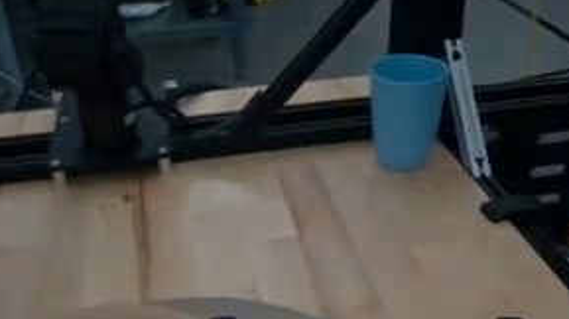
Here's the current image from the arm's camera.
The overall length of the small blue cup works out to 117 millimetres.
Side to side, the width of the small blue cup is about 67 millimetres.
